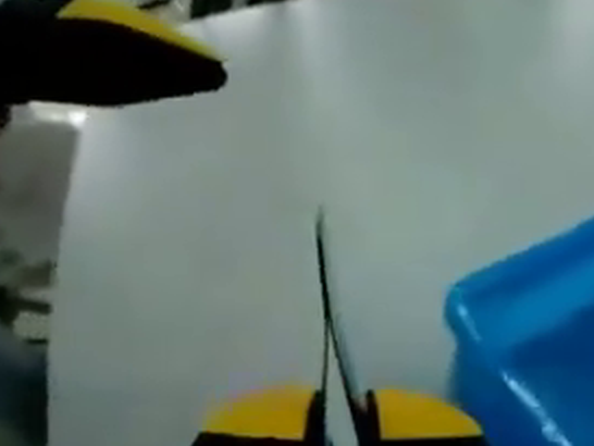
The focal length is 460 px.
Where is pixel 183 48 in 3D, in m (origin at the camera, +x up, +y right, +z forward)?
(0.043, -0.030, 0.109)

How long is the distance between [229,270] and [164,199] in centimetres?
8.3

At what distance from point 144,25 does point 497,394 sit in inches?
5.58

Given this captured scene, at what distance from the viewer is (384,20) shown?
50.7 cm

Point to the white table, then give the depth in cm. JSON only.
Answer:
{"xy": [508, 107], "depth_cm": 32.2}

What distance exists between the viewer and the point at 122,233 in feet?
0.874

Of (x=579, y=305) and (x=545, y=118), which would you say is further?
(x=545, y=118)

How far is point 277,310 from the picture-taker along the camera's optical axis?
0.697 ft

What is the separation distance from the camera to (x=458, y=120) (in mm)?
316

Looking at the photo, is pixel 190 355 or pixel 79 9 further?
pixel 190 355

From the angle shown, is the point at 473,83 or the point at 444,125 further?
the point at 473,83

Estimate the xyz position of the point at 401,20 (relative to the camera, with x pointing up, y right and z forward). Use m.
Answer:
(0.240, 0.123, 0.500)

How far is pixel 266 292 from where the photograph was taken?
8.69 inches

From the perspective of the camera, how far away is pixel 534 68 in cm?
36.9

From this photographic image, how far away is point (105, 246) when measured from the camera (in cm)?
25.9

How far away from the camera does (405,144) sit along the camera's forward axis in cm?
30.0

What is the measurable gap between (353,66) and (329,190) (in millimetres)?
189

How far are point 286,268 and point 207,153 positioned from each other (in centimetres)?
13.1
